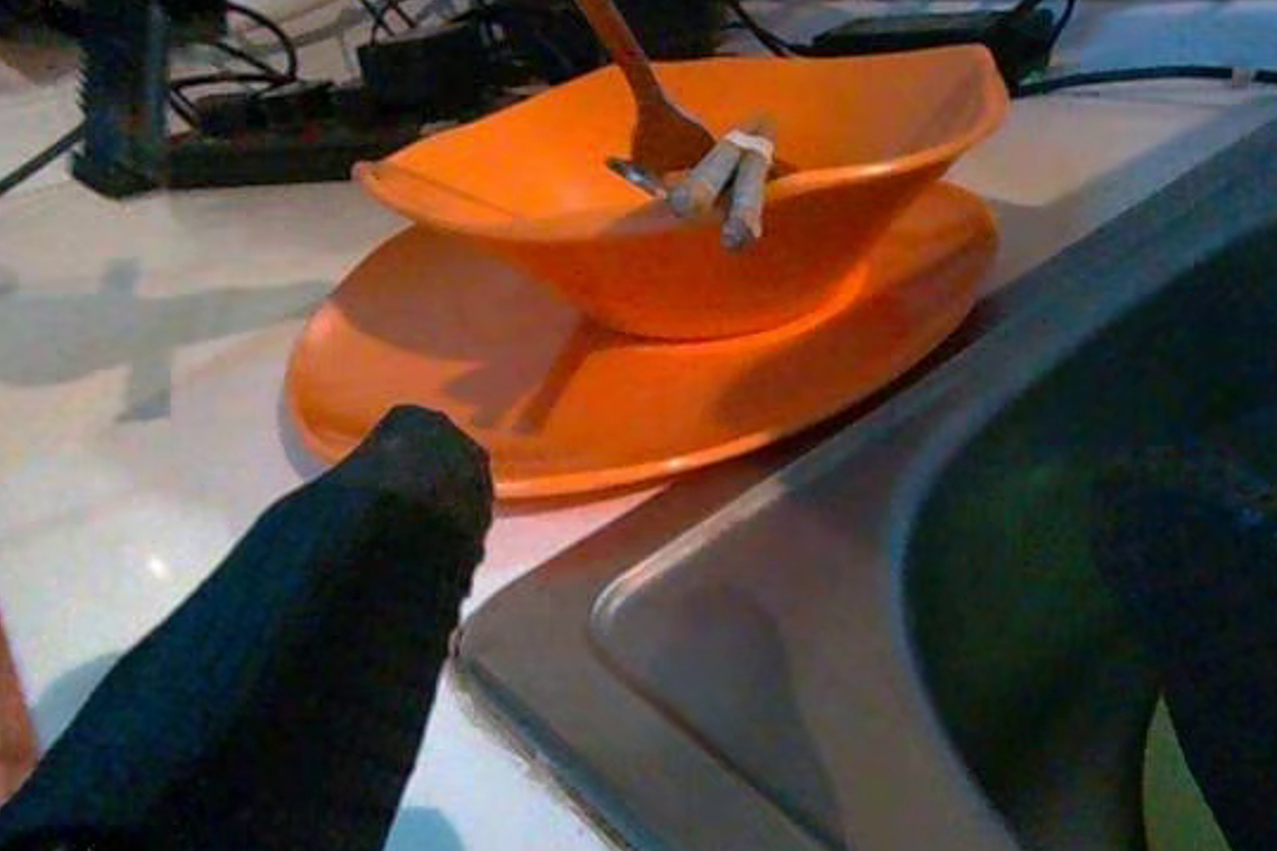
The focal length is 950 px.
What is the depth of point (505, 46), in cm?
59.1
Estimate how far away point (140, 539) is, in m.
0.251
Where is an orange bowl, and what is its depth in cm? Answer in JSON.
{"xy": [520, 181], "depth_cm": 34.2}
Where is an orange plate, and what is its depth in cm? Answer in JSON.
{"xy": [579, 406], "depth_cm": 26.8}
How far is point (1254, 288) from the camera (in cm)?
33.4
